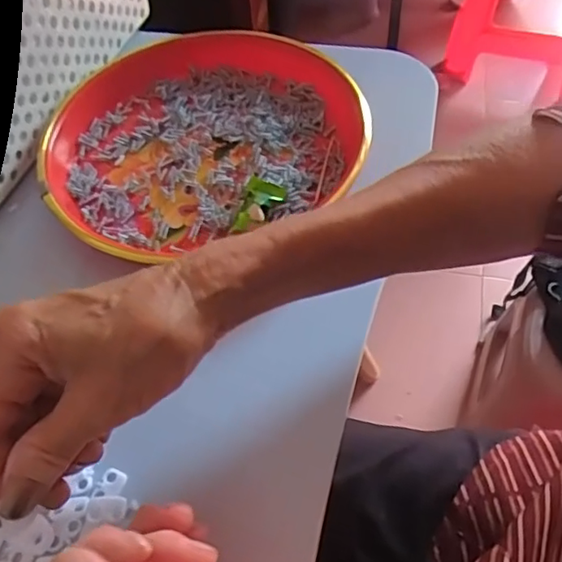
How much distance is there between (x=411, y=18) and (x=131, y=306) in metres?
1.806

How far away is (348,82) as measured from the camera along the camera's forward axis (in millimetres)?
392

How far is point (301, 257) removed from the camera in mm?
242

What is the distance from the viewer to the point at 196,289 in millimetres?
223

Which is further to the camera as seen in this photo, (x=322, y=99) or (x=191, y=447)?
(x=322, y=99)

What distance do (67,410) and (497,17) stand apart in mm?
2038

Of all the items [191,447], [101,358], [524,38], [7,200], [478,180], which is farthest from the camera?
[524,38]

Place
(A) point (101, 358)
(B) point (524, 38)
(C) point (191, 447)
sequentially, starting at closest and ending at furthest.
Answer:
(A) point (101, 358), (C) point (191, 447), (B) point (524, 38)

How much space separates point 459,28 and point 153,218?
60.66 inches

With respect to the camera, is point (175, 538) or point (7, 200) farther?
point (7, 200)

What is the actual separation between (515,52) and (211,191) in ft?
4.662

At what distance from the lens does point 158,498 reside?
0.269 metres

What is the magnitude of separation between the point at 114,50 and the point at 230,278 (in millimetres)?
324

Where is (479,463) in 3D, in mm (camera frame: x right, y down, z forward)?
(140, 129, 396)

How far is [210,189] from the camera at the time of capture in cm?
37.5

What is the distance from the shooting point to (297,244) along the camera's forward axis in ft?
0.779

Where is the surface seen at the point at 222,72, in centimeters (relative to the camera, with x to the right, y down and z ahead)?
(-4.6, -16.5, 44.5)

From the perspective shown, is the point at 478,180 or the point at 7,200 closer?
the point at 478,180

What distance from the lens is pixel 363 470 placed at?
0.402 metres

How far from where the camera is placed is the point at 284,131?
397 mm

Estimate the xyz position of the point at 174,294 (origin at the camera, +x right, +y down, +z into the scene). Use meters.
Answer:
(-0.042, 0.005, 0.221)

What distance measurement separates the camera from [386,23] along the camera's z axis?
1814 millimetres

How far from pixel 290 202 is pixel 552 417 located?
0.545 meters
